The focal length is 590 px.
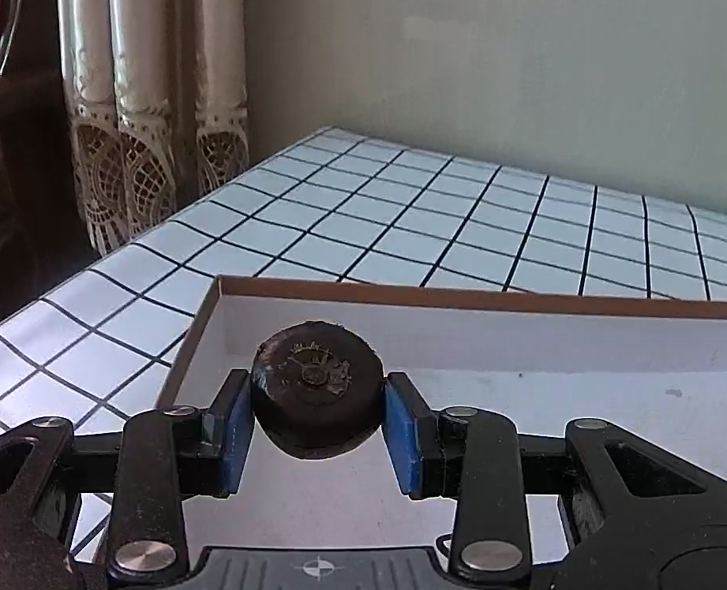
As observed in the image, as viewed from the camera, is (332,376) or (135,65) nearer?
(332,376)

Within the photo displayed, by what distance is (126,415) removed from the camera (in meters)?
0.251

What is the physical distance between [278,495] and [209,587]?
170 mm

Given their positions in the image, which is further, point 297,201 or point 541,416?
point 297,201

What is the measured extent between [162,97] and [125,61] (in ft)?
0.183

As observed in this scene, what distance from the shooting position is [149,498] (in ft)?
0.243

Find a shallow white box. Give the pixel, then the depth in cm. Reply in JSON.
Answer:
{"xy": [509, 336], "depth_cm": 27.9}

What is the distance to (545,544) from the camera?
19.7 cm

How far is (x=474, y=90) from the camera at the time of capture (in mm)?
554

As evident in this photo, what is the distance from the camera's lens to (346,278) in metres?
0.365

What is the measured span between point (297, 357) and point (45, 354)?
20.6cm

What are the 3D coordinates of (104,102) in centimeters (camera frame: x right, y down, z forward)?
(-26.6, -19.7, 54.5)

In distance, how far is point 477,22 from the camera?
519mm

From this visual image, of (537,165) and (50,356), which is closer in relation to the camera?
(50,356)

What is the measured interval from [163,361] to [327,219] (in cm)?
18.7

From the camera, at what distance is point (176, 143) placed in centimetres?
58.9

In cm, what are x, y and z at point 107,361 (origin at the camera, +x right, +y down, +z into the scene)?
(-12.9, 3.6, 27.9)

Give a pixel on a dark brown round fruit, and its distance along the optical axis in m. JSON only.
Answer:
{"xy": [316, 388], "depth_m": 0.134}

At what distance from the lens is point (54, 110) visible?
59.1 cm
